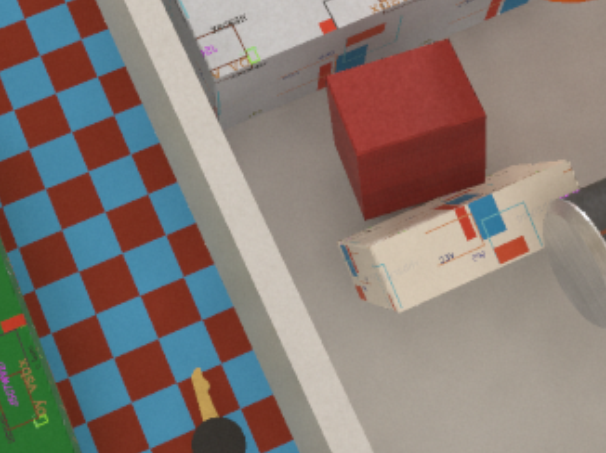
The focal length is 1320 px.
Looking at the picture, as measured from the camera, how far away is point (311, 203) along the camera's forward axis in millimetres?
589

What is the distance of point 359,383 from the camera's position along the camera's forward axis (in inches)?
22.40

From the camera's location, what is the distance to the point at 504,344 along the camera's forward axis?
576mm

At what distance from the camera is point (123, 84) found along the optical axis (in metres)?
0.60

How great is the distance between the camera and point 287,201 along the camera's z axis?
58.9 centimetres

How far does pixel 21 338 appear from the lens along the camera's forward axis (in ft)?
1.74

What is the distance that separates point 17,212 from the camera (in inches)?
23.04
